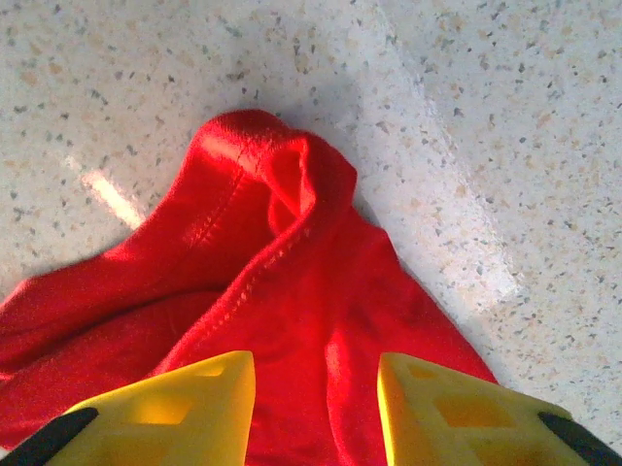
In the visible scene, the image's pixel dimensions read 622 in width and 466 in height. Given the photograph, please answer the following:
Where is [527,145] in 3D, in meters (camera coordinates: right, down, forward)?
(0.077, -0.031, 0.134)

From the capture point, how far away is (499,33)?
119 mm

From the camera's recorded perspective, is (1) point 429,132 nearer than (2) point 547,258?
Yes

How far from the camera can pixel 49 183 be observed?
0.13m

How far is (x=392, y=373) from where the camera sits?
7.9 cm

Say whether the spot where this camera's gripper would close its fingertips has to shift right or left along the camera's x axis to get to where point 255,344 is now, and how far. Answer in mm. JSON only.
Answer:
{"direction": "left", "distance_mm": 21}

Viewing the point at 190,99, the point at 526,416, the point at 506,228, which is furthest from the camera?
the point at 506,228

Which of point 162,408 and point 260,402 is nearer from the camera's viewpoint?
point 162,408

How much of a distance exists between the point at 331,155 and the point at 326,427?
12.3 cm

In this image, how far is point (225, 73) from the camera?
0.385 ft

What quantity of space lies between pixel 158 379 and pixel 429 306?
0.10 m

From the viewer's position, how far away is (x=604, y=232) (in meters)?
0.15

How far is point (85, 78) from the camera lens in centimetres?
11.5

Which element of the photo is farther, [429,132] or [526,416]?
[429,132]

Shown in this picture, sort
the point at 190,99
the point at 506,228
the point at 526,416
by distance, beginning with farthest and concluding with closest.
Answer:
the point at 506,228 > the point at 190,99 > the point at 526,416

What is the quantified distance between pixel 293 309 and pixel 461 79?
95 millimetres

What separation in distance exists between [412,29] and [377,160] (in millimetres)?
42

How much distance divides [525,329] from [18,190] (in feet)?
0.68

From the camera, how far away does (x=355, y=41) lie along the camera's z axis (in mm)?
117

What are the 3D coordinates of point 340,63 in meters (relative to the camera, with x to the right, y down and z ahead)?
(0.009, -0.053, 0.119)

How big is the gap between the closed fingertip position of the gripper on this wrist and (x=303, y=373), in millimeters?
58

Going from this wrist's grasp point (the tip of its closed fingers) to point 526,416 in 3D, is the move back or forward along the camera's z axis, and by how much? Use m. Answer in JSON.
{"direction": "back", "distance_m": 0.032}

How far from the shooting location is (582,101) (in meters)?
0.13

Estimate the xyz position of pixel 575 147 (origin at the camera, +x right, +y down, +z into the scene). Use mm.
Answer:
(96, -31, 135)

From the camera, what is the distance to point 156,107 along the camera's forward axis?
0.12 meters

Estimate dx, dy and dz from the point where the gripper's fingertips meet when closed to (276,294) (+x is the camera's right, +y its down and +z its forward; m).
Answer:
(-0.011, -0.017, 0.015)
